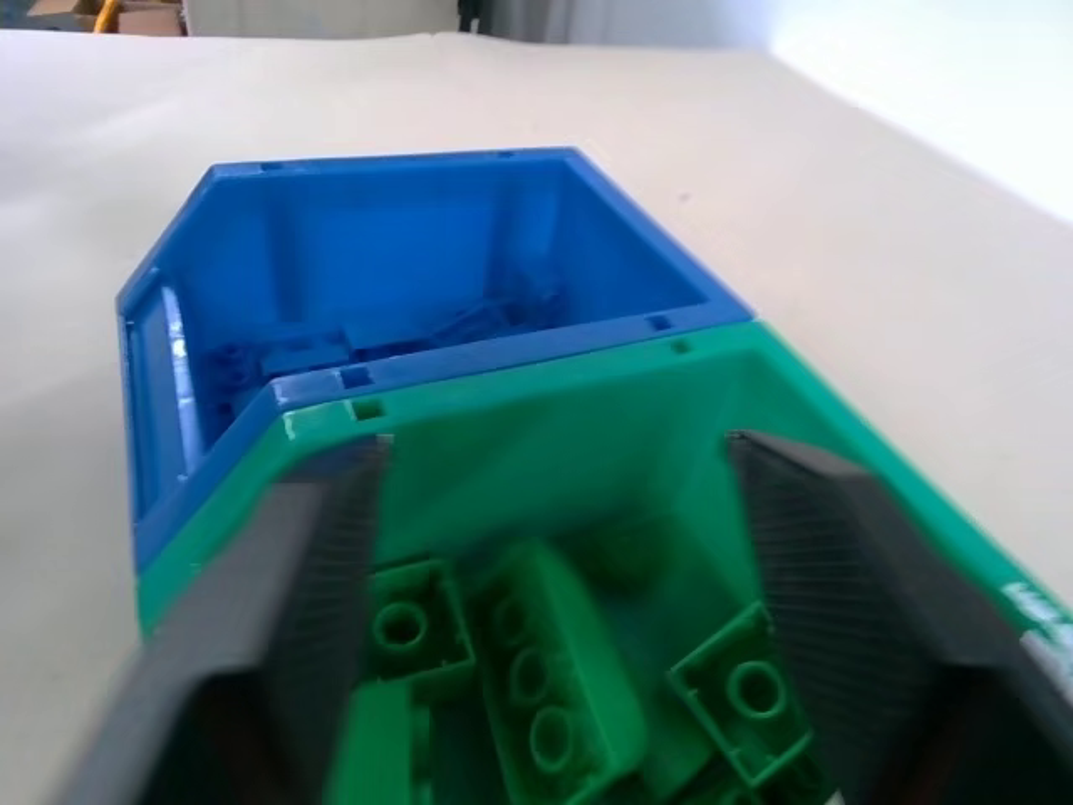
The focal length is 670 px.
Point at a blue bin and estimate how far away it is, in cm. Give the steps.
Pixel: (304, 284)
Endpoints: (124, 390), (614, 187)
Apparent size = √((614 - 124)² + (390 - 187)²) = 530 px
True size ≈ 18.0 cm
Depth = focal length × true size / apparent size = 670 × 18.0 / 530 = 22.8 cm
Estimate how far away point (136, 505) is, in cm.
16.5
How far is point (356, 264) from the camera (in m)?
0.253
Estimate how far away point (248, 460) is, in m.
0.138
